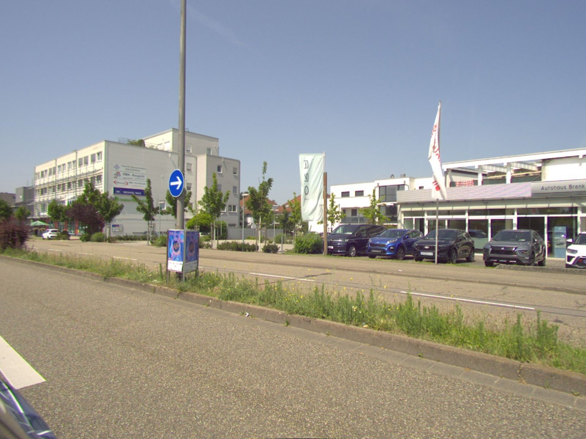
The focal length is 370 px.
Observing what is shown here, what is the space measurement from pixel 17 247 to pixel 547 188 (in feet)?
95.0

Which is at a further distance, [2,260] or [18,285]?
[2,260]

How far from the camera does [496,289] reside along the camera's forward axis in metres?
9.76

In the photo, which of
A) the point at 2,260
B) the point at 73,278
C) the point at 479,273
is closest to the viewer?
the point at 73,278

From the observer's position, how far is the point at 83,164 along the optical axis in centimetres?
6041

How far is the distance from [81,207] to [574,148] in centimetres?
4592

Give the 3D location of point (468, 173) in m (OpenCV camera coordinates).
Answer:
(15.01, -3.84, 30.73)

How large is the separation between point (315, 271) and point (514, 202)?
49.1 feet

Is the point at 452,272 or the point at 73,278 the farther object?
the point at 452,272

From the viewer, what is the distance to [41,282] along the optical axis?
390 inches

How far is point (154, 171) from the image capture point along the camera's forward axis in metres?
60.4

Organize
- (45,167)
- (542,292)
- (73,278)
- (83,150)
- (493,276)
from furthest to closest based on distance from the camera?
(45,167), (83,150), (493,276), (73,278), (542,292)

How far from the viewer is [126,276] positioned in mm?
9447

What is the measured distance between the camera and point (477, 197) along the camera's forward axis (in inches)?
911

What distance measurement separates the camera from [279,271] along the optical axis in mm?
13904

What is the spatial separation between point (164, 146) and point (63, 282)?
5846cm

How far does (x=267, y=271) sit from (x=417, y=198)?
51.5ft

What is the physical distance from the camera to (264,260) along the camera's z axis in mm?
18524

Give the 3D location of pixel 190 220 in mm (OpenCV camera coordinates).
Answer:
(-14982, 129, 54437)

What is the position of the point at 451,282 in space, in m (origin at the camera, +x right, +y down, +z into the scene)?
(4.87, 1.90, 11.08)

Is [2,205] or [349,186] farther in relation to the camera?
[2,205]

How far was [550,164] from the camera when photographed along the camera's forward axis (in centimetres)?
2459

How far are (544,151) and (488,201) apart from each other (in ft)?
20.6
